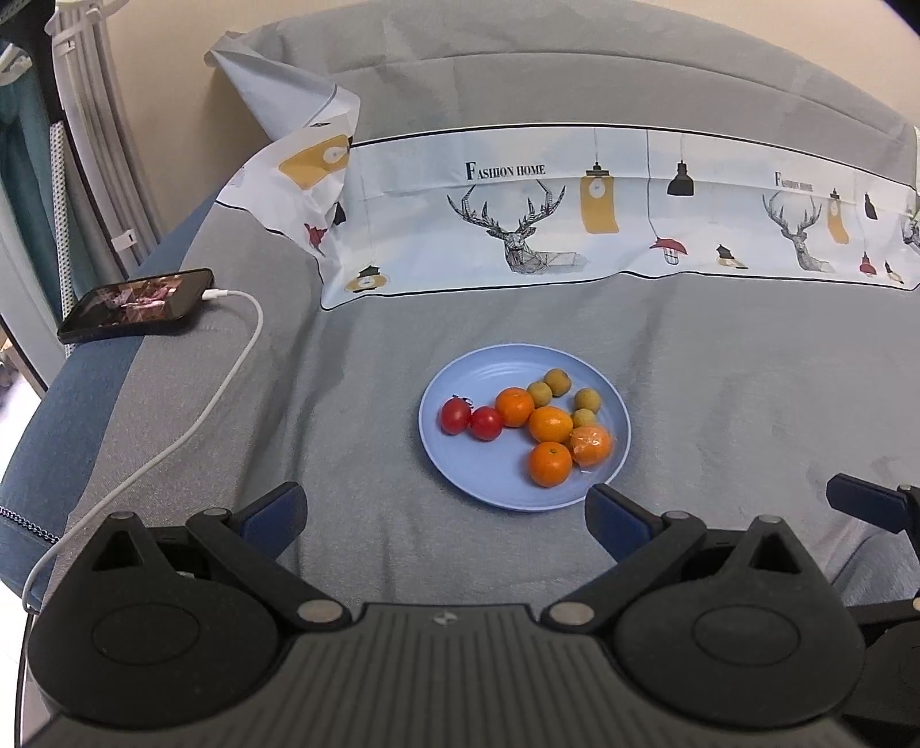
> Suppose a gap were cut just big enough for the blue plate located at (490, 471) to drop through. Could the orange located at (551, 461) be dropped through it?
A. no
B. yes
B
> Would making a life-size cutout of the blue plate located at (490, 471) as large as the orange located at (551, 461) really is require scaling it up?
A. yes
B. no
B
